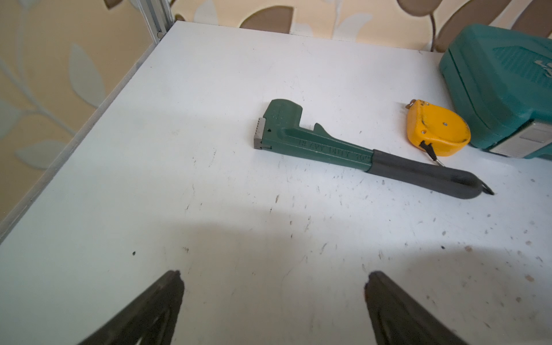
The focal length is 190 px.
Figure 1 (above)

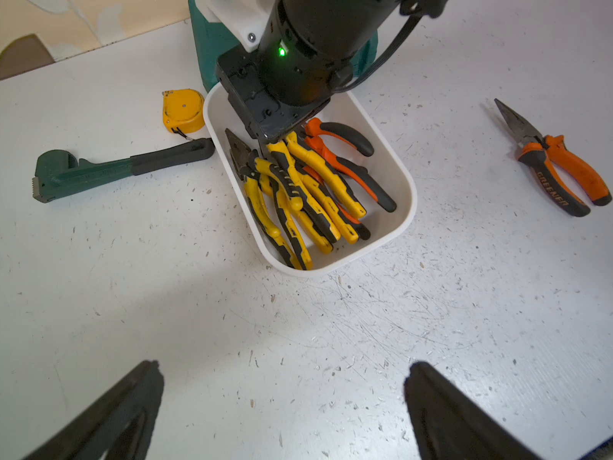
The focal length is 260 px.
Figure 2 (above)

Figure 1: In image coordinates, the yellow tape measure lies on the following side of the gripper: right.
